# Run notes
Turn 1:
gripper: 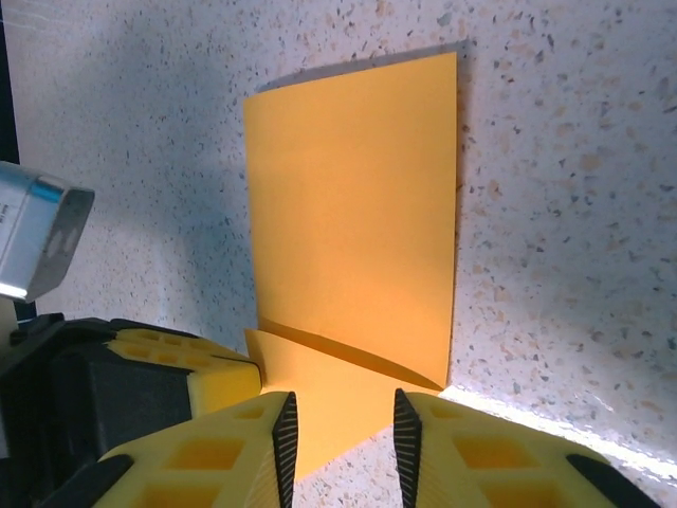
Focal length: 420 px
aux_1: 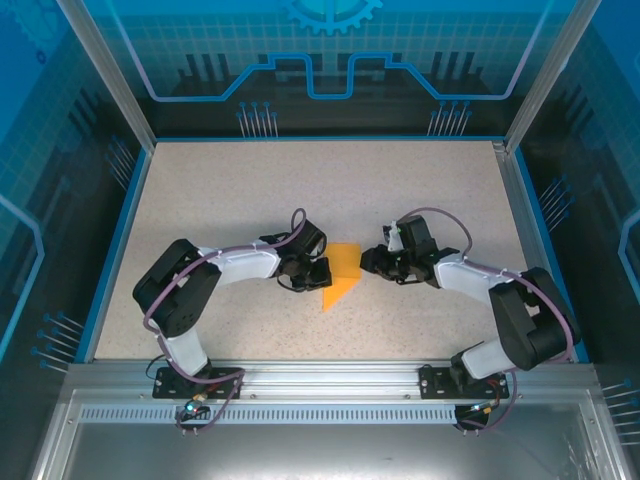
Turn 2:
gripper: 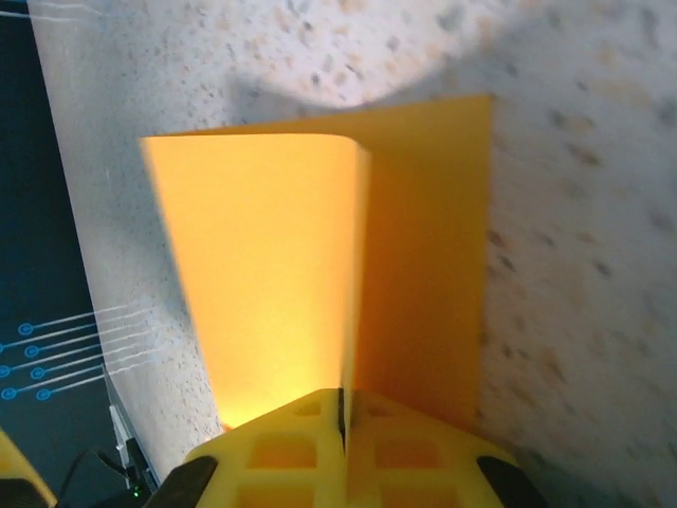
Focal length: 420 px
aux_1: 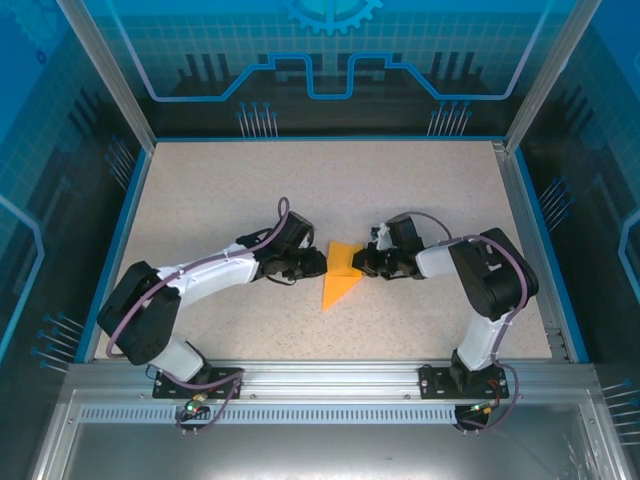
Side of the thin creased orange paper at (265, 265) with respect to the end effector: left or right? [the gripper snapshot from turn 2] left
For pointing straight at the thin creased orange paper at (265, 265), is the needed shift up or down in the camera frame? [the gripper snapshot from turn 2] up
